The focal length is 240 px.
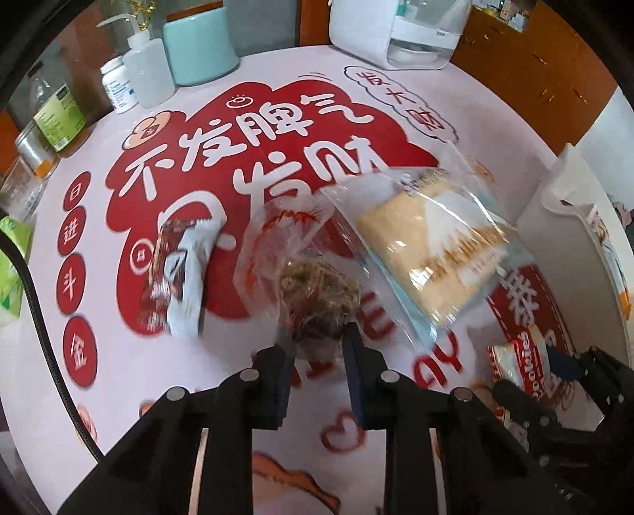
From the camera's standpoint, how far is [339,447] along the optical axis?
0.122 meters

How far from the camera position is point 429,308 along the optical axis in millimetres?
139

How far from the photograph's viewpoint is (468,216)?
0.501 feet

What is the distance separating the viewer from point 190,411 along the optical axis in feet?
0.204

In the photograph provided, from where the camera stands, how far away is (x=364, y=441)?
124 millimetres

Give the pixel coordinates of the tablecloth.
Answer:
(246, 71)

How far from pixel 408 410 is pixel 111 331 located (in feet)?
0.649

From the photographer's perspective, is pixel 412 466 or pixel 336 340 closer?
pixel 412 466

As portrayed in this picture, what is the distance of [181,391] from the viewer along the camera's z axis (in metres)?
0.066

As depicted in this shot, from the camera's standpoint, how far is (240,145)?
0.673 ft

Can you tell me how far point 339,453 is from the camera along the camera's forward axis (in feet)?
0.394

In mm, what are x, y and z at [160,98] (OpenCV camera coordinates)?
(-227, -252, 238)

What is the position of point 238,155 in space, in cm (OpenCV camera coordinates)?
(-7.1, -10.4, 20.0)

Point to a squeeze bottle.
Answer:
(148, 71)

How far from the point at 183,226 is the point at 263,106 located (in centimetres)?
17.8

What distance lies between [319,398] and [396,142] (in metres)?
0.246

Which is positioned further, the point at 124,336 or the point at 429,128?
the point at 429,128

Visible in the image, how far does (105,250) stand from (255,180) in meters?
0.152

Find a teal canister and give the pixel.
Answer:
[197,47]

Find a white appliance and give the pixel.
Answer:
[396,31]

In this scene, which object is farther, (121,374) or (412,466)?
(121,374)
